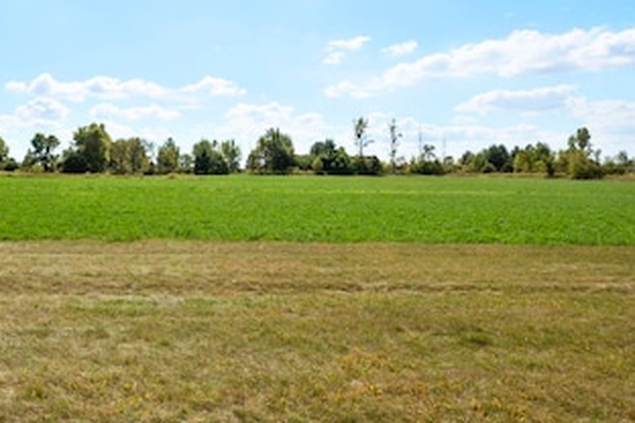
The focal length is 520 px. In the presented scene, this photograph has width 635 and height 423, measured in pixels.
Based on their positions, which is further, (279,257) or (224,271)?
(279,257)

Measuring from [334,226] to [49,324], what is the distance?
15.8 m

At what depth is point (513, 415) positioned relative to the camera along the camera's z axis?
660 centimetres

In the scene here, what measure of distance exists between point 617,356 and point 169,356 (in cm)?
651

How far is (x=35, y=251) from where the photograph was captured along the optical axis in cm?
1474

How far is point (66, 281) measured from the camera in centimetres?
1118

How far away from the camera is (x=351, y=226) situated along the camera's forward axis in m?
23.6

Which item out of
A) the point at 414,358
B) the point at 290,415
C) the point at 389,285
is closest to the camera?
the point at 290,415

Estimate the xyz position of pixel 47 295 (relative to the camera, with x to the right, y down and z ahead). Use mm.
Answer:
(-5518, 1750, 9996)

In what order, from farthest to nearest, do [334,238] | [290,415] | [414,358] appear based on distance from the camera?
1. [334,238]
2. [414,358]
3. [290,415]

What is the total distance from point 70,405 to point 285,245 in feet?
42.7

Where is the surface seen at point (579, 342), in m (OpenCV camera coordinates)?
(3.90, 1.98, 9.43)

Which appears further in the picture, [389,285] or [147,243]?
[147,243]

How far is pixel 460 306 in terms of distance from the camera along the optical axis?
37.3 feet

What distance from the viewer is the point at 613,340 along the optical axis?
969 centimetres

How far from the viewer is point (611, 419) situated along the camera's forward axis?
6.76m

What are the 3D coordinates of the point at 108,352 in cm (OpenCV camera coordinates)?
(-305, 204, 734)

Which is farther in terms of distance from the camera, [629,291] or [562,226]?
[562,226]

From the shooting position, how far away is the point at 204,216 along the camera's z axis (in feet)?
82.9

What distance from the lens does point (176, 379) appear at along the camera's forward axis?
263 inches

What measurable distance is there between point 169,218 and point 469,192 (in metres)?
40.9

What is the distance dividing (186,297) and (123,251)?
6089 millimetres

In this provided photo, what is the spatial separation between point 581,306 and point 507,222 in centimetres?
1543
